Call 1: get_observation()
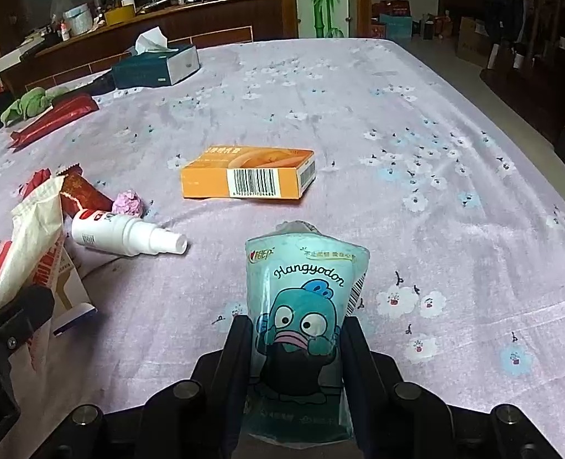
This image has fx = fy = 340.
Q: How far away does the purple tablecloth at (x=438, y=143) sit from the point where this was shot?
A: About 0.317 metres from the camera.
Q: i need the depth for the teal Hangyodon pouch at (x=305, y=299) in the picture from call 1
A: I'd estimate 0.110 metres.
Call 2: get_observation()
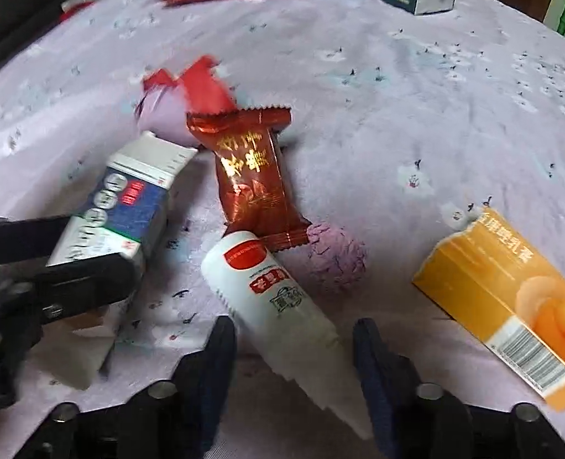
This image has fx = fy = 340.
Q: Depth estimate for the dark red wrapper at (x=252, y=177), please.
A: Roughly 0.150 metres.
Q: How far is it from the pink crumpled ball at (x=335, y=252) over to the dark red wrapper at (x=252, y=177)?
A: I get 0.049 metres.
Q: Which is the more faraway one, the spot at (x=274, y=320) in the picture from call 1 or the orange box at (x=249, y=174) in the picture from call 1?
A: Farther: the orange box at (x=249, y=174) in the picture from call 1
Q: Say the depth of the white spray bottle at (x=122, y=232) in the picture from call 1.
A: Maybe 0.223 metres.
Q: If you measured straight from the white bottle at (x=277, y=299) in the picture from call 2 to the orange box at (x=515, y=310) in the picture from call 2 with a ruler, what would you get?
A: 0.099 metres
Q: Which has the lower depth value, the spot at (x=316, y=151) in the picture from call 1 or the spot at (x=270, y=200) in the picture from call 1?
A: It looks like the spot at (x=270, y=200) in the picture from call 1 is nearer.
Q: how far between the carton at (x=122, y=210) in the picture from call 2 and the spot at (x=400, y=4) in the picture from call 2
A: ~0.374 metres
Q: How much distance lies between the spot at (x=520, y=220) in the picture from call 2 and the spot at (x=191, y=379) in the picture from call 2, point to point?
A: 0.198 metres
